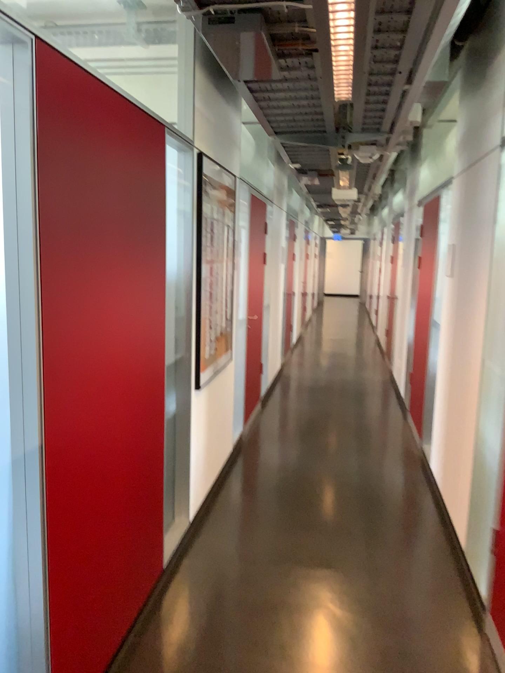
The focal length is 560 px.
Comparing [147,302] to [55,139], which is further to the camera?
[147,302]

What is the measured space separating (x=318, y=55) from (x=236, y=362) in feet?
9.47

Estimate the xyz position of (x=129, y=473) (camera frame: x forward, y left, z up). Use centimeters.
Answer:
(229, 50, -59)

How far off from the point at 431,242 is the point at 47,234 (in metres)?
3.43

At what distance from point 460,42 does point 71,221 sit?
2.31 metres

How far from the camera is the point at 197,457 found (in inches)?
133

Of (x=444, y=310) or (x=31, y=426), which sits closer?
(x=31, y=426)

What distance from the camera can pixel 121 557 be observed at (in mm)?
2232

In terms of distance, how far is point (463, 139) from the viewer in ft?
10.3

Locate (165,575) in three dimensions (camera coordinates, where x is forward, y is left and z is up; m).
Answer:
(2.73, 0.42, -1.20)

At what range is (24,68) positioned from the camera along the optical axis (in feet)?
4.86

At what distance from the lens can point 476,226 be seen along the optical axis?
2918 mm

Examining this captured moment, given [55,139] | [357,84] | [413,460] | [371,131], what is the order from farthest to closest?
[413,460] → [371,131] → [357,84] → [55,139]

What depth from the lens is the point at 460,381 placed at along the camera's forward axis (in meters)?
3.04

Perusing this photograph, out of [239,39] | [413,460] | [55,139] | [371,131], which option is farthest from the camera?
[413,460]

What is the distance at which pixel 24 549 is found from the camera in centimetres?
161

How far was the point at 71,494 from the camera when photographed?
5.77ft

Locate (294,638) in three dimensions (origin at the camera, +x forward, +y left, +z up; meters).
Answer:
(2.36, -0.18, -1.31)

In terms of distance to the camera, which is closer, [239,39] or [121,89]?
[239,39]

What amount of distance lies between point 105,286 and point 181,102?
51.3 inches

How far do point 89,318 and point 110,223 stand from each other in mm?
357

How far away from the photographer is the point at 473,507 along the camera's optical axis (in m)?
2.65

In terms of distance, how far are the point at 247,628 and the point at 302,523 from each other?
39.6 inches
